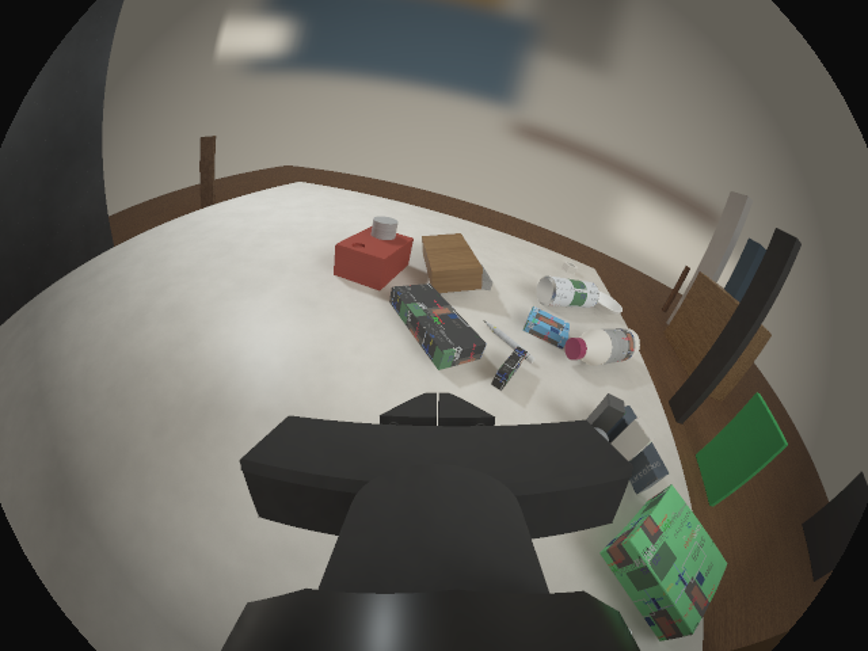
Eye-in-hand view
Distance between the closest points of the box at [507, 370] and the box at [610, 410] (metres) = 0.100
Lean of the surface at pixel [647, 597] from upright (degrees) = 0
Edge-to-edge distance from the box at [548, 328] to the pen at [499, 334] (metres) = 0.045
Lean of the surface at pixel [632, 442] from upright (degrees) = 0
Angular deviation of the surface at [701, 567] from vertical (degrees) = 90
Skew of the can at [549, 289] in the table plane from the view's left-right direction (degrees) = 17
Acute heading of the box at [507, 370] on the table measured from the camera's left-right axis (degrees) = 54
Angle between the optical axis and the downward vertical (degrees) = 55
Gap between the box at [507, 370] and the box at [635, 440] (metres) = 0.134
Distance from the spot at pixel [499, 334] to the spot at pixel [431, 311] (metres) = 0.098
